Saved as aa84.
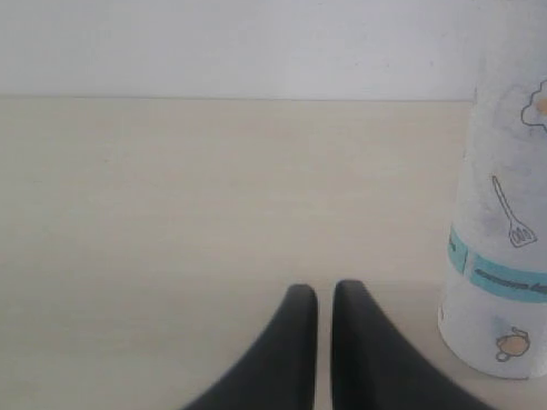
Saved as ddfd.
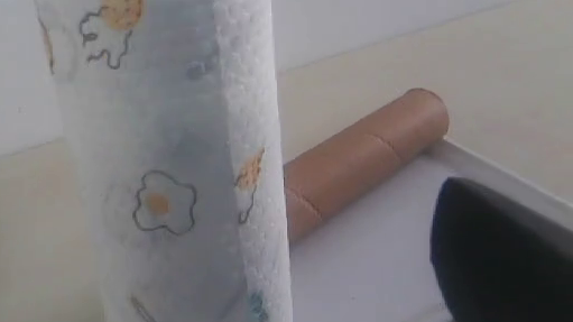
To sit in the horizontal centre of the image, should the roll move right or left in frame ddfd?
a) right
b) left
a
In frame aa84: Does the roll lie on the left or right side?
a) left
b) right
b
